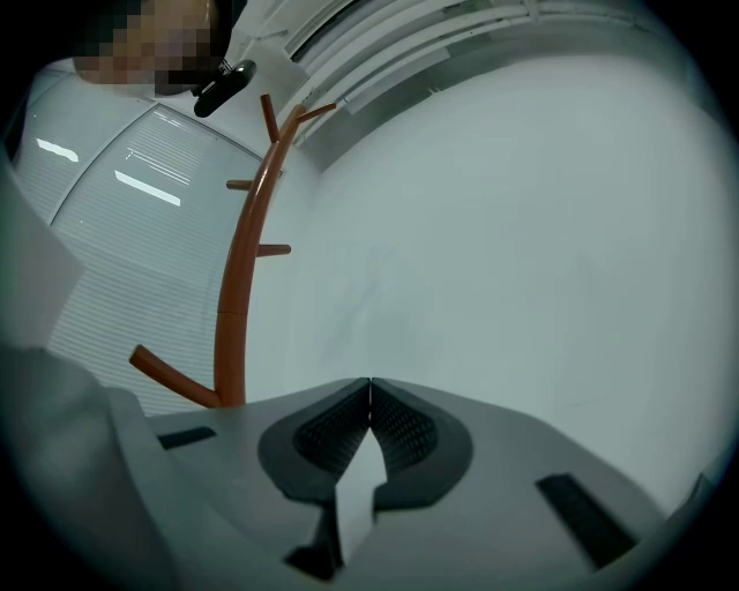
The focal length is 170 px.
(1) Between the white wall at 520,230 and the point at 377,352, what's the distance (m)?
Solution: Around 0.496 m.
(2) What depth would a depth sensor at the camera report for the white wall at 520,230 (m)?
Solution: 0.330 m from the camera.
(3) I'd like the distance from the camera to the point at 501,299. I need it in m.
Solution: Approximately 0.332 m.
